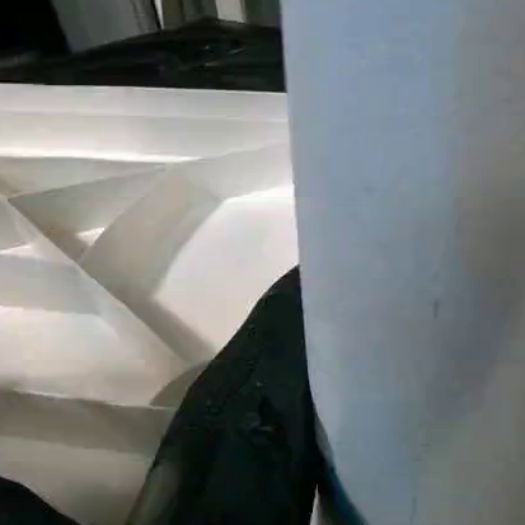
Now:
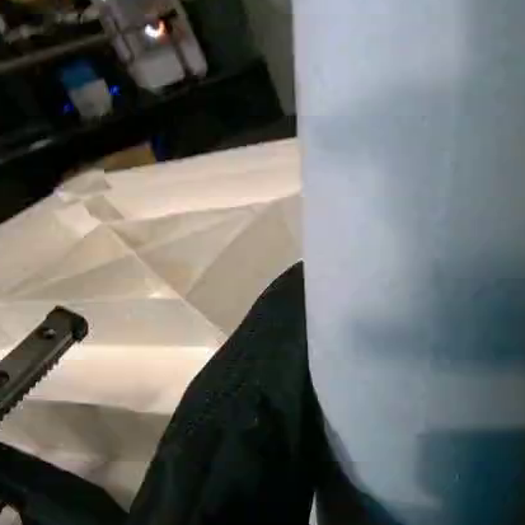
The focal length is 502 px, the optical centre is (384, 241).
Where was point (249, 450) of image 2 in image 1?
on the gripper
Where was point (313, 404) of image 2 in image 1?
on the gripper
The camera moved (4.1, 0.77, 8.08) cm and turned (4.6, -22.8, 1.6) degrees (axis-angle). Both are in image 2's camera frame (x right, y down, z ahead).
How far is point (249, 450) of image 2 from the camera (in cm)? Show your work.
In image 1: it moves with the camera, so can't triangulate
Depth ≈ 6.1 cm
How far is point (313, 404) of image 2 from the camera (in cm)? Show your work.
In image 1: it moves with the camera, so can't triangulate
Depth ≈ 7.2 cm
